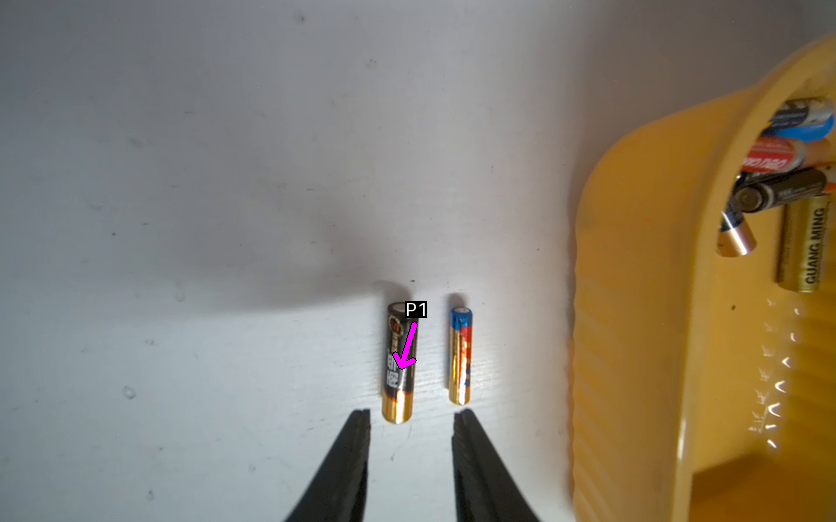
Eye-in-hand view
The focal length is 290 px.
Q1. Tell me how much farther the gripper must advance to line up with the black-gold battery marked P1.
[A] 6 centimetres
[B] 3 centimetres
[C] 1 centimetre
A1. B

